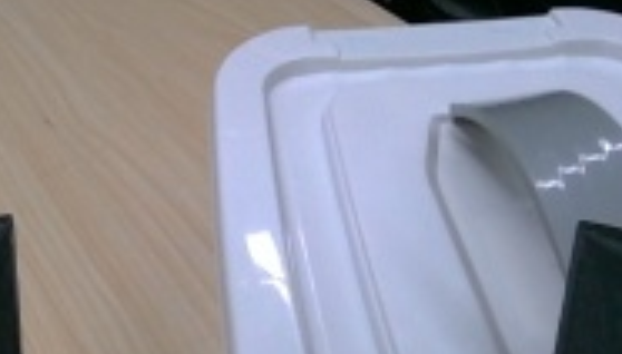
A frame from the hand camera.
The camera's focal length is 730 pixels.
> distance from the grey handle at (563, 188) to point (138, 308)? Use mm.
They're about 221 millimeters apart.
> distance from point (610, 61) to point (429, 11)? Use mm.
They're about 1544 millimeters apart.
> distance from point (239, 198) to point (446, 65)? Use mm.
They're about 102 millimeters apart.
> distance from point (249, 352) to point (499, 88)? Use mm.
They're about 142 millimeters apart.
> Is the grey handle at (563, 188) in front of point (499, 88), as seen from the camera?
Yes
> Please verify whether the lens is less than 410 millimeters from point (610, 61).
Yes
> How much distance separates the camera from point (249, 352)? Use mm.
Depth: 170 millimeters.
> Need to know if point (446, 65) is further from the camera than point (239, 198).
Yes
